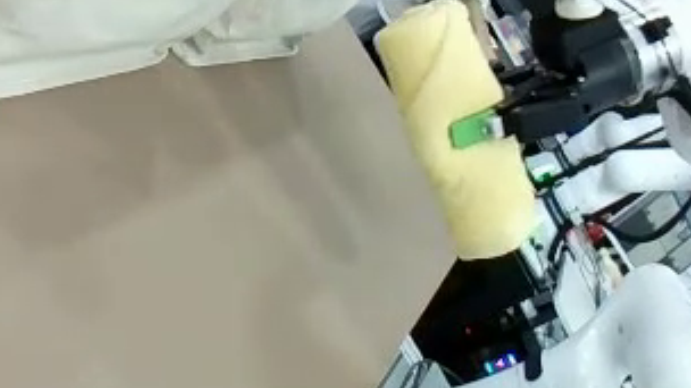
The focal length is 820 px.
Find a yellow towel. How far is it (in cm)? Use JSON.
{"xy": [439, 64], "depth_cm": 60.2}
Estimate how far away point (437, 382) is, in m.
1.18
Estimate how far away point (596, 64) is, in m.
0.61
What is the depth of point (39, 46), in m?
0.44
